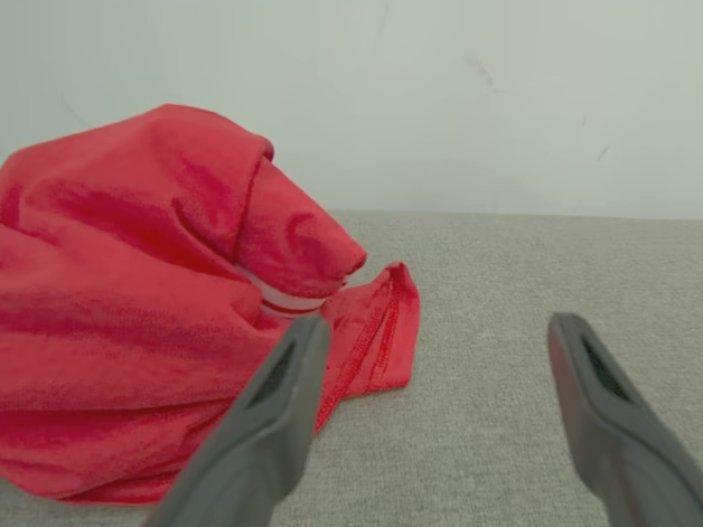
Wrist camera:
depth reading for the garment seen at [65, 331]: 17.4 cm
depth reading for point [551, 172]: 61.6 cm
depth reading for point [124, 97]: 57.1 cm
